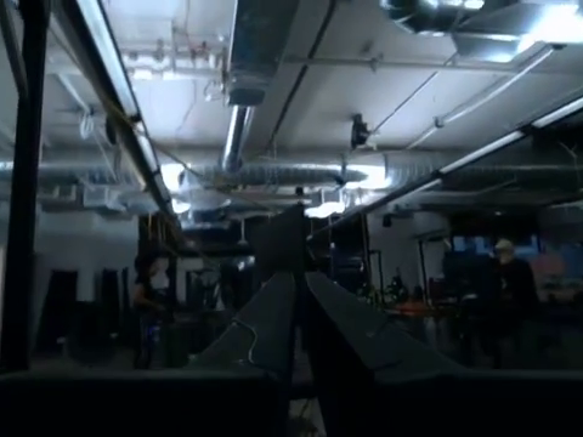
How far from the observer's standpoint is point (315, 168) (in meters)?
5.03

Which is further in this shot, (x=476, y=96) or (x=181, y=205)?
(x=181, y=205)

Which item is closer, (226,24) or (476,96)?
(226,24)

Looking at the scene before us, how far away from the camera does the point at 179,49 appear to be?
2661 millimetres

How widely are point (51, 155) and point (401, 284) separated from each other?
4.56 meters

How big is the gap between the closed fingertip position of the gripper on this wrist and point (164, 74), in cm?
295.5

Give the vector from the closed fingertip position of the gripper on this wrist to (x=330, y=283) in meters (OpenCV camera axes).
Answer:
(0.007, -0.003, -0.013)

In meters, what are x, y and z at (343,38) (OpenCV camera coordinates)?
(0.387, -1.382, 3.060)

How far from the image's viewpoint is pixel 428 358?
2.48 inches

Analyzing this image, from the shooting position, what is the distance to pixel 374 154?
5151mm

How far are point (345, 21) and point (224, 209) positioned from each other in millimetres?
3285

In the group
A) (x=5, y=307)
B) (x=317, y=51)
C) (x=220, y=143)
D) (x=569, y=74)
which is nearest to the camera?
(x=5, y=307)

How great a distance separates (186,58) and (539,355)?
184.74 inches

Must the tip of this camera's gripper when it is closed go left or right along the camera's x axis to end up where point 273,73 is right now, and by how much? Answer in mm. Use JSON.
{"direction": "left", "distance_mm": 125}

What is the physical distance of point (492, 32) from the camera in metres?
2.43

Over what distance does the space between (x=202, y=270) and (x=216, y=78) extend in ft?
8.26

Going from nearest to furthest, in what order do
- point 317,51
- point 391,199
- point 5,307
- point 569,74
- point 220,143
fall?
point 5,307, point 317,51, point 569,74, point 220,143, point 391,199

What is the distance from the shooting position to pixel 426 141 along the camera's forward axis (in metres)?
4.94

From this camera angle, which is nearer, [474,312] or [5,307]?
[5,307]

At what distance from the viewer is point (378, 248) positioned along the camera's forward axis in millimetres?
5520

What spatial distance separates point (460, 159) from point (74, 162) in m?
4.08

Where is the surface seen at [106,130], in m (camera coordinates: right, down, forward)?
(-1.939, -0.921, 3.982)

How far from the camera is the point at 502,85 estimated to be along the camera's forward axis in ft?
12.62

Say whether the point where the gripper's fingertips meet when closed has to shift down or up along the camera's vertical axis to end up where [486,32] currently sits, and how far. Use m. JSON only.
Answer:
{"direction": "up", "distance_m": 1.126}

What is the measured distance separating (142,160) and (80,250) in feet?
6.79

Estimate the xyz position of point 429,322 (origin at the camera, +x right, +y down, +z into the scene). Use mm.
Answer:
(1592, 1210, 4723)

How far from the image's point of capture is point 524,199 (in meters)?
5.37
